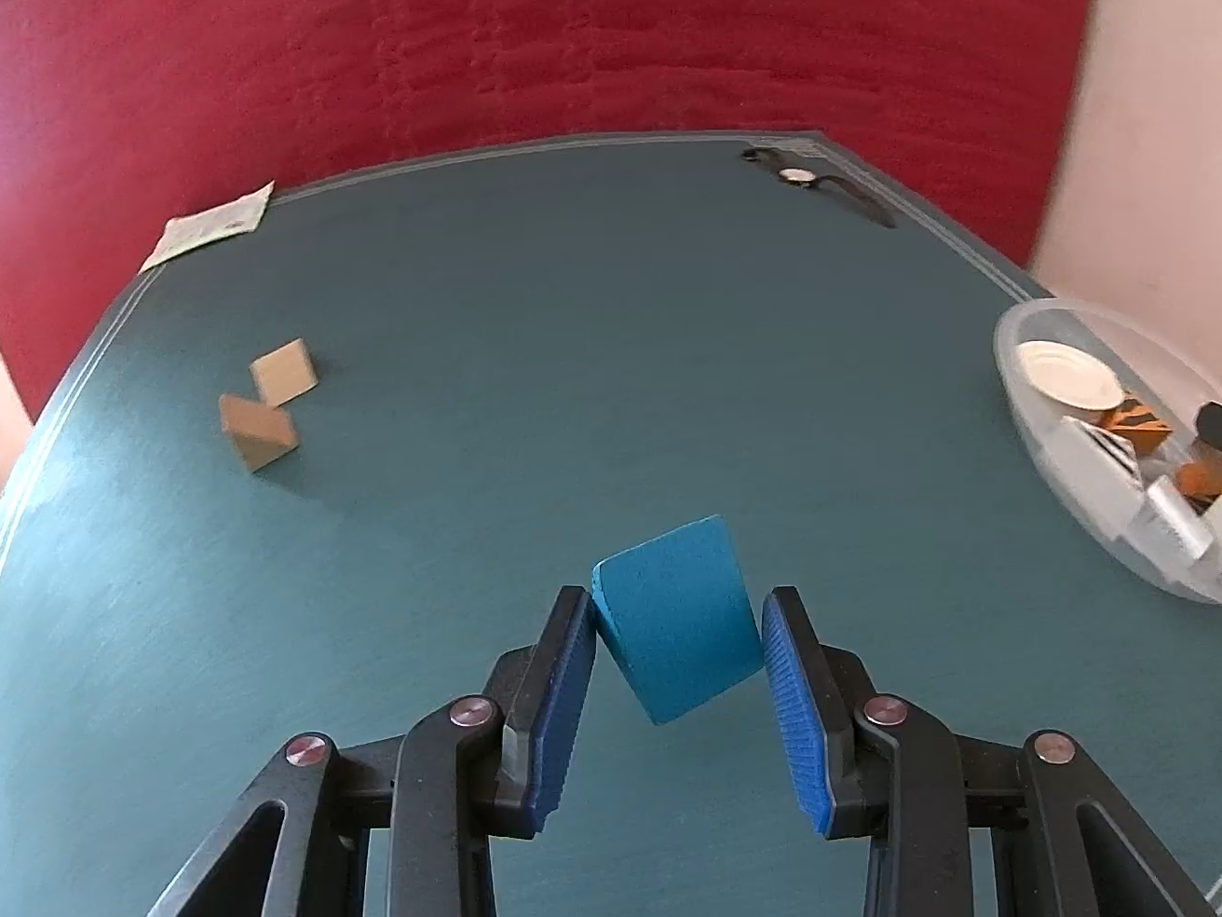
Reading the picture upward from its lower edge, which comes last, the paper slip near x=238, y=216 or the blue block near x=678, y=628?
The paper slip
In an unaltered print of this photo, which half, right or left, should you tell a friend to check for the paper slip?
Left
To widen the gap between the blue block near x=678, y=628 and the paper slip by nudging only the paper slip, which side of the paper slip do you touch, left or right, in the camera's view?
Right
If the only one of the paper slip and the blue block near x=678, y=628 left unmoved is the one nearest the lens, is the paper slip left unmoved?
No
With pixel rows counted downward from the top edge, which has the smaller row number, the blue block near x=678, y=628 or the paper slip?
The paper slip
